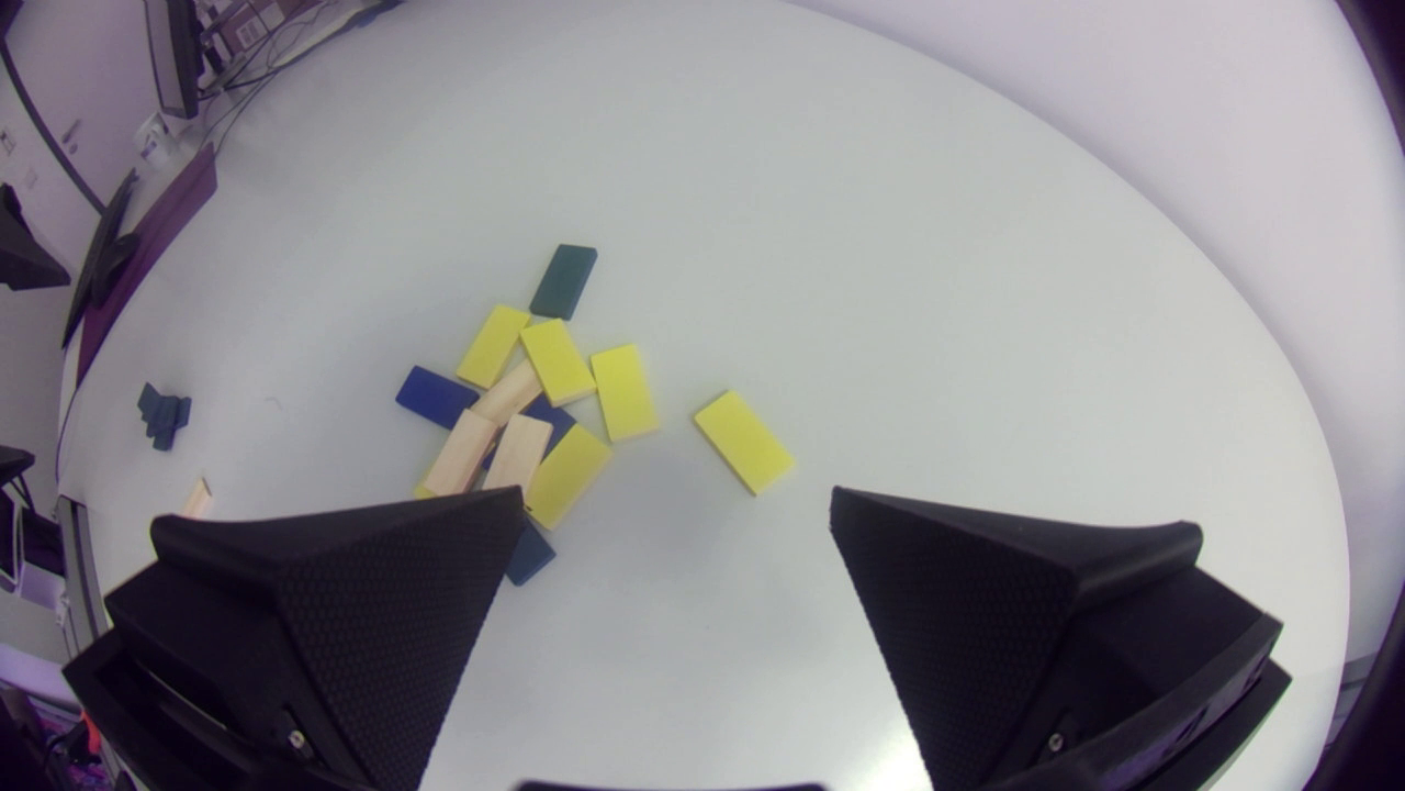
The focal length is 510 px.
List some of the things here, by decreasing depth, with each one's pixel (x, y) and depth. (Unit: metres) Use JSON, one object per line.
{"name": "dark green block", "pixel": [560, 289], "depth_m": 0.239}
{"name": "yellow block", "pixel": [484, 361], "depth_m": 0.223}
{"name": "light wooden block", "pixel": [520, 386], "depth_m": 0.217}
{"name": "blue block", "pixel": [440, 400], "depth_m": 0.215}
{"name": "yellow block", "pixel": [564, 377], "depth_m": 0.212}
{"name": "yellow block", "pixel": [624, 393], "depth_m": 0.212}
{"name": "yellow block", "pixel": [734, 431], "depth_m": 0.202}
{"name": "yellow block", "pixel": [580, 456], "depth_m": 0.200}
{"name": "light wooden block", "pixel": [521, 446], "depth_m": 0.197}
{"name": "light wooden block", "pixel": [453, 470], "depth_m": 0.194}
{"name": "blue block", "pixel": [532, 552], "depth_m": 0.182}

